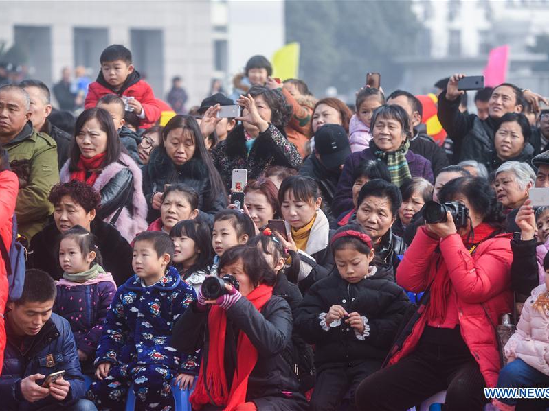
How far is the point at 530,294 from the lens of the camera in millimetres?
9714

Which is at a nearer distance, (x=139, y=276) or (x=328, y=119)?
(x=139, y=276)

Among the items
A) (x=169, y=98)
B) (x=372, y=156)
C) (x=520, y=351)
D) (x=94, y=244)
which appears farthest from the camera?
(x=169, y=98)

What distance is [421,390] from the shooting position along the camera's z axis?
995cm

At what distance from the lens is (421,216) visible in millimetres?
11403

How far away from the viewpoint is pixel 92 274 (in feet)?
36.5

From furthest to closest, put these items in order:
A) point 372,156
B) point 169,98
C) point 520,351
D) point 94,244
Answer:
point 169,98 > point 372,156 > point 94,244 > point 520,351

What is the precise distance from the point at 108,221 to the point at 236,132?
69.8 inches

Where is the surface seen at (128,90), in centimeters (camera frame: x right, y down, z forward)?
(-110, -87, 1559)

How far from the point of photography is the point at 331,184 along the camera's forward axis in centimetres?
1408

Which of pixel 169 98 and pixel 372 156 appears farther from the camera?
pixel 169 98

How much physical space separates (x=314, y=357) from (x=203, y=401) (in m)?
0.91

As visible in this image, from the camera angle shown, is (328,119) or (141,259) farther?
(328,119)

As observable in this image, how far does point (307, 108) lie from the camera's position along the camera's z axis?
54.9ft

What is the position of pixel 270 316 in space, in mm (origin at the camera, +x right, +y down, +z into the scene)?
(-20, 538, 9985)

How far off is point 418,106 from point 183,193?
4.34 metres

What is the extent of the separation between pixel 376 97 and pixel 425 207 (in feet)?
18.6

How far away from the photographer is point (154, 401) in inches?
403

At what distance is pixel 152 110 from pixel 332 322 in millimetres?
5921

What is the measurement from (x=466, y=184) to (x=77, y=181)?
104 inches

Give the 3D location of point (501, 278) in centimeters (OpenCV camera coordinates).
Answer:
(108, 35, 978)

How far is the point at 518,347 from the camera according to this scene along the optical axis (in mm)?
9269

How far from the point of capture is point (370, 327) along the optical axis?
10287 mm
